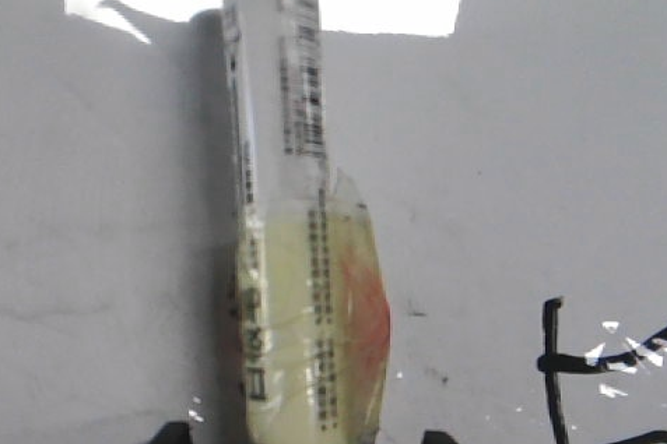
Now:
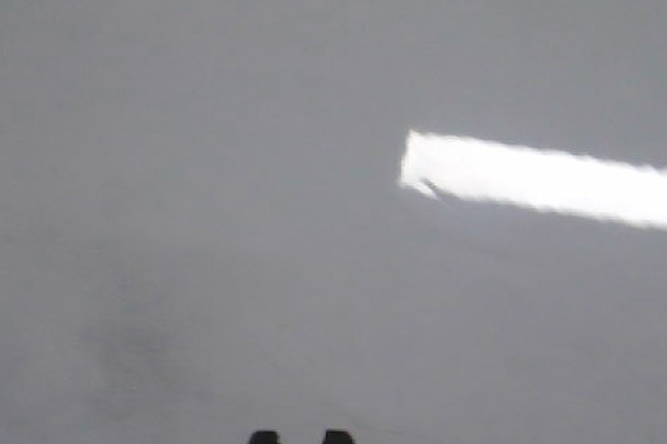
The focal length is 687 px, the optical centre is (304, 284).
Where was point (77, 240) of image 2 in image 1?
out of view
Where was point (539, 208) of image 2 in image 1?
out of view
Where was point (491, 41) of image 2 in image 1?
out of view
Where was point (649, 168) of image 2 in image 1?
out of view
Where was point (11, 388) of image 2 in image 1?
out of view
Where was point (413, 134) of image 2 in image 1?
out of view
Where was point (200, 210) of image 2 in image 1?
out of view
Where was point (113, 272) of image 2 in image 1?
out of view
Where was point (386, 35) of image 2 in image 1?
out of view
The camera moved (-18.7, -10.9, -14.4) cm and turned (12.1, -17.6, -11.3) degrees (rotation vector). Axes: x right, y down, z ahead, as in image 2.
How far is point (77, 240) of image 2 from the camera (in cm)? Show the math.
Same point in image 1: out of view, so can't triangulate
Depth ~ 29.6 cm
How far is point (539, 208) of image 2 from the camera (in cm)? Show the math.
Same point in image 1: out of view, so can't triangulate
Depth ~ 29.4 cm
